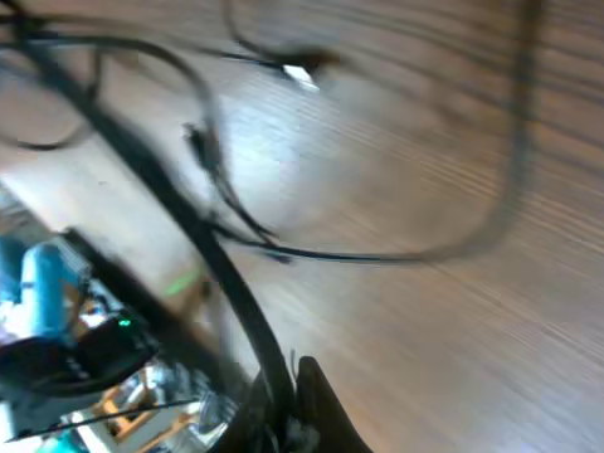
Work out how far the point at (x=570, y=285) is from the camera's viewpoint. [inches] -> It's about 6.1in away.
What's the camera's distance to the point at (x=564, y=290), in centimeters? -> Around 15.8cm.
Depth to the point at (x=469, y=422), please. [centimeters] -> The camera is 22.3cm from the point at (x=469, y=422).
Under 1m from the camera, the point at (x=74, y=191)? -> yes
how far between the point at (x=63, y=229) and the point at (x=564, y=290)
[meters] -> Approximately 0.637m.
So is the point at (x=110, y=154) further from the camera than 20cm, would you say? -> yes
